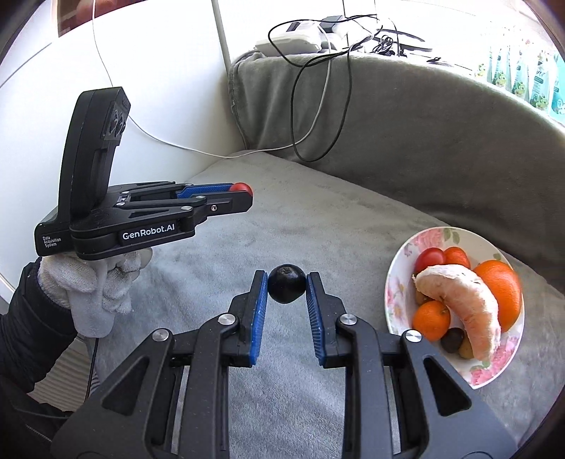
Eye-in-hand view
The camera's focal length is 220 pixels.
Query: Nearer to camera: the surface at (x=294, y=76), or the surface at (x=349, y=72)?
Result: The surface at (x=349, y=72).
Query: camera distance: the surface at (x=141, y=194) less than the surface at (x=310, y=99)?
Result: Yep.
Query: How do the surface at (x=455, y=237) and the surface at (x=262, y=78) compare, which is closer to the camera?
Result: The surface at (x=455, y=237).
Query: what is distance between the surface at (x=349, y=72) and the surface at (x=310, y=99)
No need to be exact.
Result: Around 85mm.
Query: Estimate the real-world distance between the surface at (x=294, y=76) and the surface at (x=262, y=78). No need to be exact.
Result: Around 70mm.
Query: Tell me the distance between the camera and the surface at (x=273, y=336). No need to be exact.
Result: Around 183mm.
